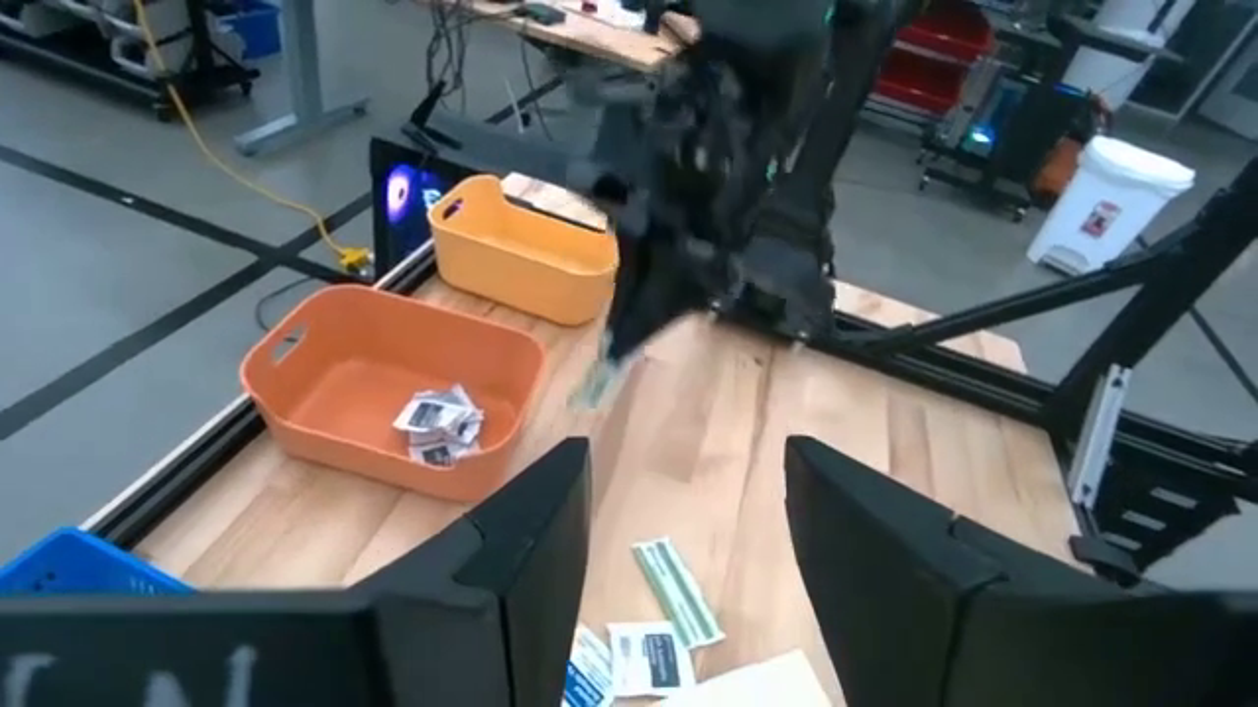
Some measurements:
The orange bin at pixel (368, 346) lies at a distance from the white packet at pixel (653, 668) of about 14.2 inches.
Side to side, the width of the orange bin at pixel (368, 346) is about 8.3 inches.
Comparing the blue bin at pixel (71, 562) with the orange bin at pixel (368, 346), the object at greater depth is the orange bin.
